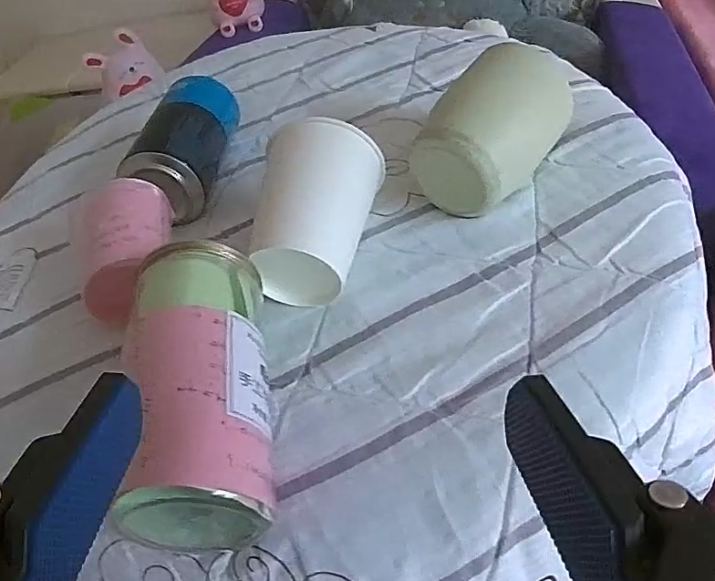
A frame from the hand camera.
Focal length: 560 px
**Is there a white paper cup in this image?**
Yes.

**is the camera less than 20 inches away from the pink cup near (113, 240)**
Yes.

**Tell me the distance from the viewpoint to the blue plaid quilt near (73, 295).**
I don't see the blue plaid quilt anywhere in the frame.

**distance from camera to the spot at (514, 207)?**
13.1 inches.

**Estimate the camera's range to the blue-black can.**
13.9 inches.

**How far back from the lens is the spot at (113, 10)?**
59.2 inches.

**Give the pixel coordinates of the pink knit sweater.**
This photo doesn't show any pink knit sweater.

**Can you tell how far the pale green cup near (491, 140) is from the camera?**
11.7 inches.

